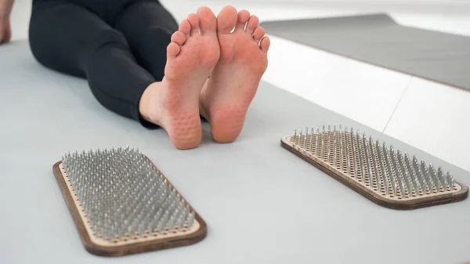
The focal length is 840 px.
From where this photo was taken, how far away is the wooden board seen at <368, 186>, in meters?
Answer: The distance from the camera to the wooden board seen at <368, 186> is 1.241 m.
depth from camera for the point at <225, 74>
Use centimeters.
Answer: The point at <225, 74> lies at roughly 136.6 cm from the camera.
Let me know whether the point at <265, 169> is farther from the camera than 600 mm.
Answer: Yes.
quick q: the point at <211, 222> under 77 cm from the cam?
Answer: No.
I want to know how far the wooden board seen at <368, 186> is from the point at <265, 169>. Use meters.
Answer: In the real scene, the wooden board seen at <368, 186> and the point at <265, 169> are separated by 0.178 m, point to point.
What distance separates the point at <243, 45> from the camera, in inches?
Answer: Relative to the camera, the point at <243, 45> sits at a depth of 52.5 in.
